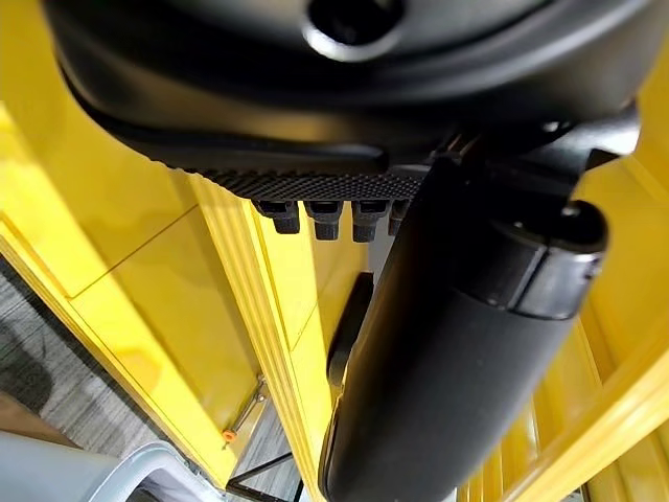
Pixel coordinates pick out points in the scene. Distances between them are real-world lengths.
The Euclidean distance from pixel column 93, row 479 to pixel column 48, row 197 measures 17 in.
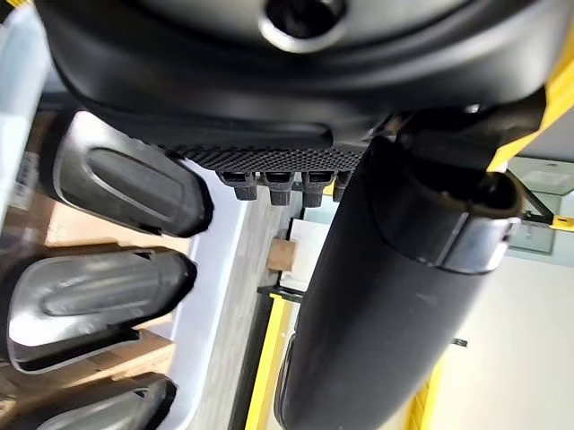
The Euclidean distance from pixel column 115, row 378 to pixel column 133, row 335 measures 3 in.
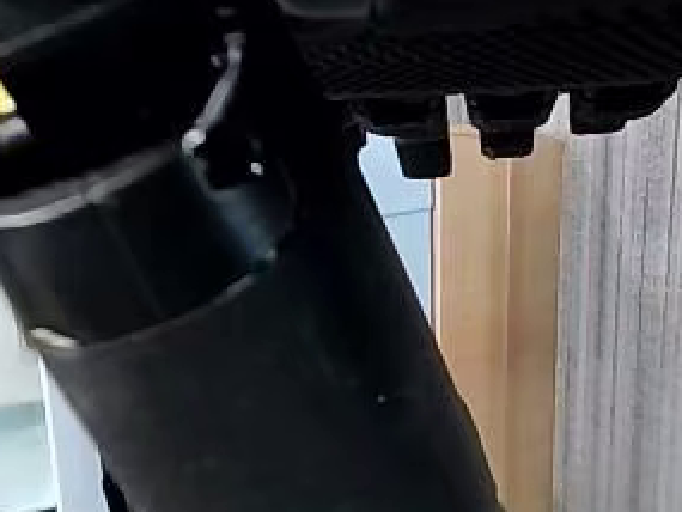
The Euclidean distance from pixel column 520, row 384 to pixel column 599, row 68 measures 31 in.
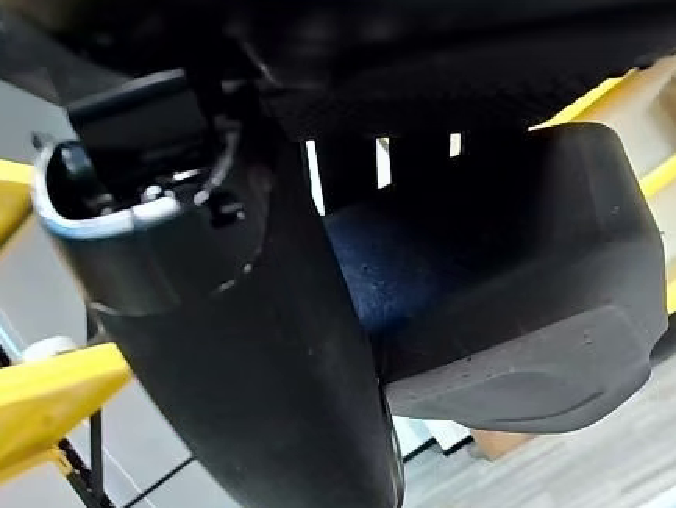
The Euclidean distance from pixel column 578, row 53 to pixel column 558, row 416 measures 3 in.
